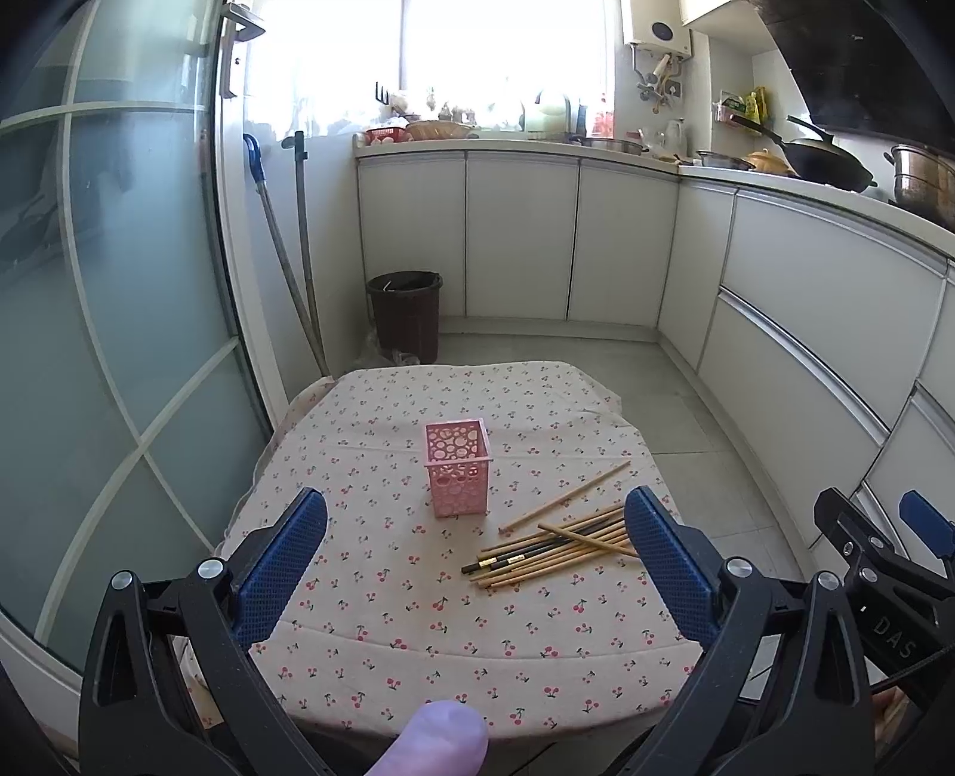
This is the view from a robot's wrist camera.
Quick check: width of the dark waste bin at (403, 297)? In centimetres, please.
About 21.5 centimetres, judging by the image.
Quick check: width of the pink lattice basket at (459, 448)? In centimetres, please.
About 6.9 centimetres, judging by the image.
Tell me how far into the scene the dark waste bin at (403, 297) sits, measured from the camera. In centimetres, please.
That's 111.4 centimetres.
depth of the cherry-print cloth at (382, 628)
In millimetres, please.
About 317 millimetres from the camera.
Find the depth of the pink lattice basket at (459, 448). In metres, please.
The depth is 0.473 metres.
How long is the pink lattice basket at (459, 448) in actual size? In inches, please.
It's about 4.7 inches long.
